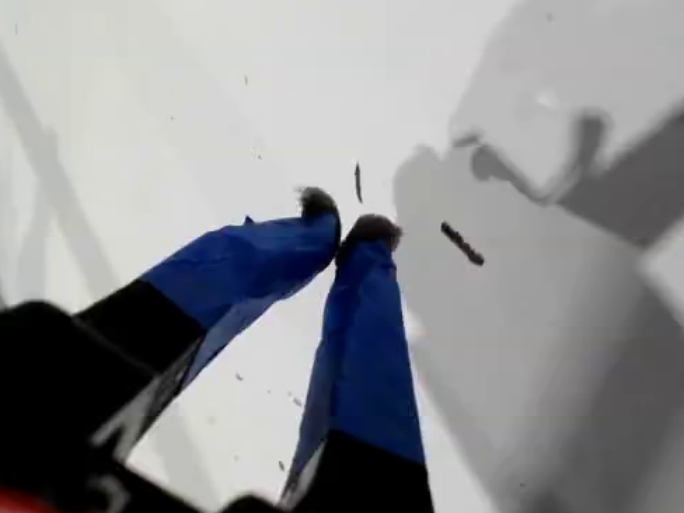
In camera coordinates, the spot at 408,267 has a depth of 20.0 centimeters.
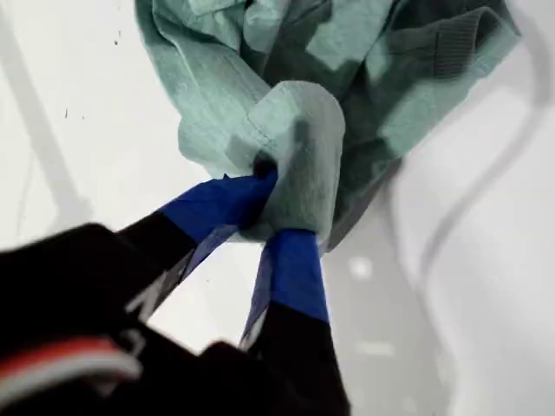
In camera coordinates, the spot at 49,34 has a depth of 34.7 centimeters.
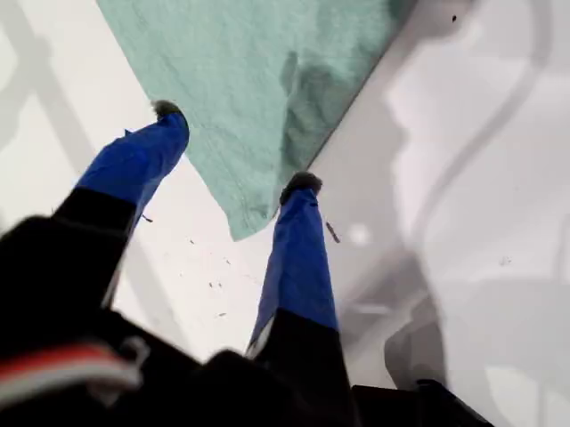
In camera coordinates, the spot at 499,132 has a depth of 25.0 centimeters.
